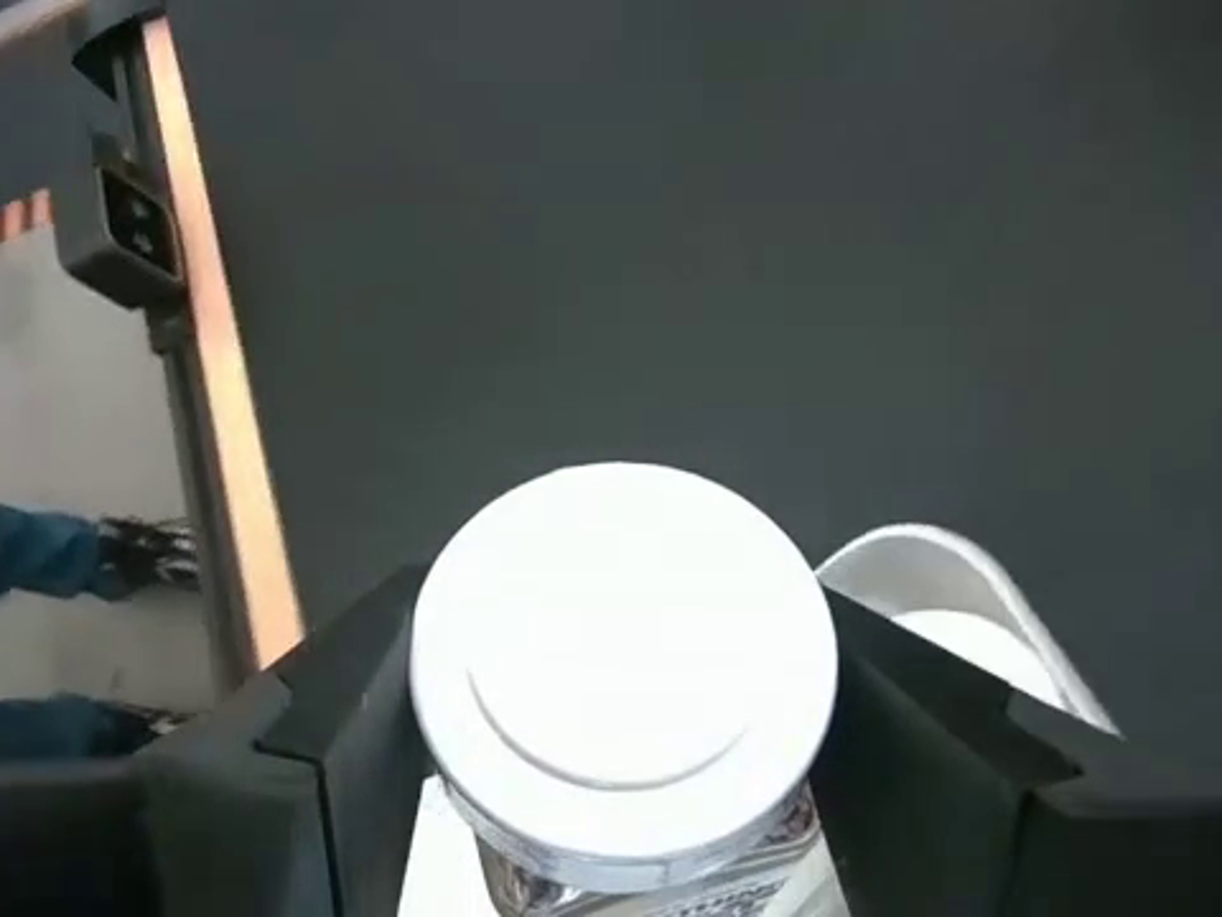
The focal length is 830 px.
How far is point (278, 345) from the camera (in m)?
0.361
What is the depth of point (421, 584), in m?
0.099
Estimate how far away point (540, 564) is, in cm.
9.0
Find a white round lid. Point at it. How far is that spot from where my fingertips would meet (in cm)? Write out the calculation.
Where the fingertips would meet: at (622, 604), depth ≈ 10.9 cm
White round lid: at (622, 650), depth ≈ 8.3 cm
Ahead = object depth − fingertip depth = 8.3 − 10.9 = -2.6 cm
Right of the fingertips ≈ -0.2 cm
Down from the fingertips ≈ 0.0 cm
Straight-line distance = √(ahead² + right² + down²) = √((-2.6)² + (-0.2)² + 0.0²) = 2.6 cm
